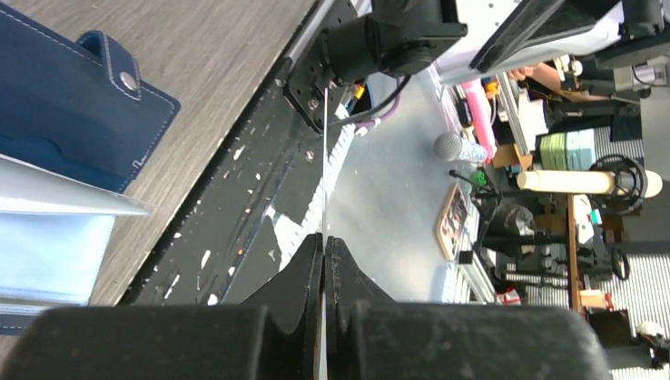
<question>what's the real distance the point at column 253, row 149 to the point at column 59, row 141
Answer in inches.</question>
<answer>6.4 in</answer>
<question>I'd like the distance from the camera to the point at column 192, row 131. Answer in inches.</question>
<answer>11.8 in</answer>
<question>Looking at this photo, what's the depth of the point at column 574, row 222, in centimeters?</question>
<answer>287.0 cm</answer>
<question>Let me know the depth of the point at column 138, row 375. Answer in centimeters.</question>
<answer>3.0 cm</answer>
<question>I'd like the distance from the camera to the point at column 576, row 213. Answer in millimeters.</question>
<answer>2925 mm</answer>
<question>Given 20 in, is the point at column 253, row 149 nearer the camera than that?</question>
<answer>Yes</answer>
